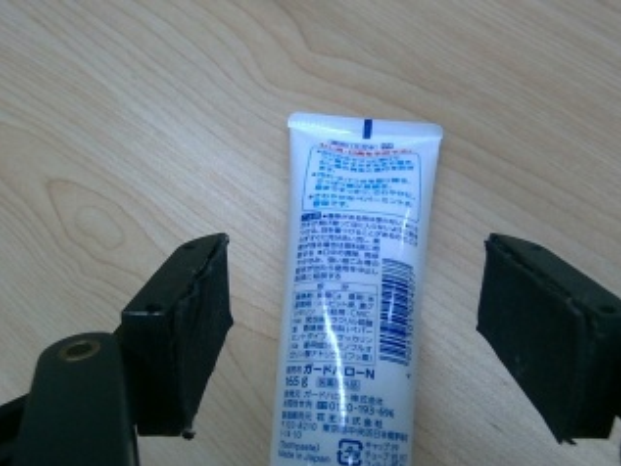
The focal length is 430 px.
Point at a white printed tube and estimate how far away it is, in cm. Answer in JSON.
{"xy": [361, 369], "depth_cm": 11.7}
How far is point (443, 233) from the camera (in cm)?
16.3
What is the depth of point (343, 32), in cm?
19.6
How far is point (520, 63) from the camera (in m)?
0.186
